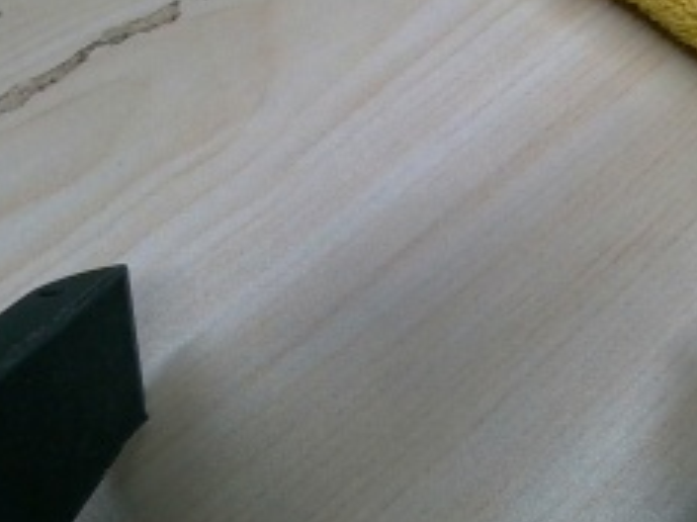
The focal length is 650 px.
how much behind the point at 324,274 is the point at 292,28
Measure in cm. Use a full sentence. With the point at 324,274 set to zero depth, the point at 292,28 sits at 2.4 cm.
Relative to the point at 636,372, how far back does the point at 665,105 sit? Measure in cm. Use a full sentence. Measured from the camera, the point at 665,105 sits behind the point at 636,372 by 2.1 cm.
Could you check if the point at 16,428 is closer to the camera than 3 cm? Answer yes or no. No.
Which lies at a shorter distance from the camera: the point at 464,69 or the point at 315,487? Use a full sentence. The point at 464,69 and the point at 315,487 differ in depth, and the closer of them is the point at 315,487.
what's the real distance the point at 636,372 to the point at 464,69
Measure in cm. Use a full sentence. distance from the point at 636,372 to the point at 464,69 is roughly 6.5 cm
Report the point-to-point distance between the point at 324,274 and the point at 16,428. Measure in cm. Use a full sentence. The vector from the point at 324,274 to the point at 16,428 has a length of 5.4 cm.
